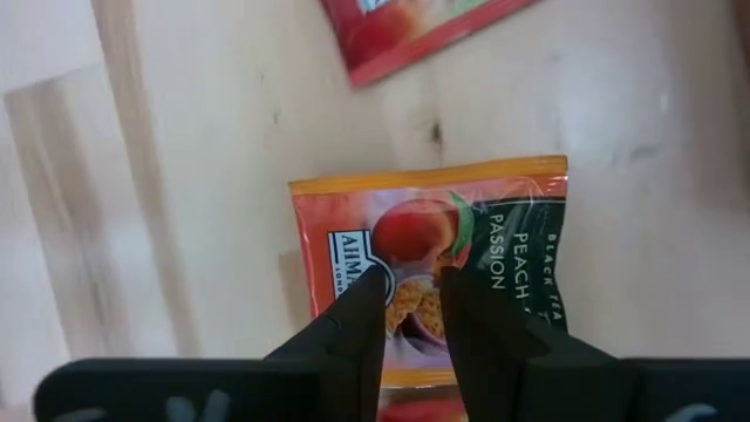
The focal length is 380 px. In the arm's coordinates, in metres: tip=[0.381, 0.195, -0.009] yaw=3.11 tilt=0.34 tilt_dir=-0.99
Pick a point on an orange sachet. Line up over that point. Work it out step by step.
Orange sachet: pixel (434, 264)
Going straight down, the gripper lands at: (413, 278)
Offset right in the picture ≈ 0.006 m
Offset up in the picture ≈ 0.005 m
Picture right, in the arm's axes = (cos(yaw), sin(yaw)) = (cos(3.11), sin(3.11)) = (-1.000, 0.032)
Picture up, in the arm's axes = (-sin(yaw), cos(yaw)) = (-0.032, -1.000)
Move = offset right · picture right + offset up · picture up = 0.006 · (-1.000, 0.032) + 0.005 · (-0.032, -1.000) = (-0.006, -0.005) m
Goal = tip + move = (0.381, 0.195) + (-0.006, -0.005) = (0.375, 0.190) m
Length of the move = √((-0.006)² + (-0.005)²) = 0.008 m
Lined up to begin with (within 0.02 m)? 0.008 < 0.02, so yes
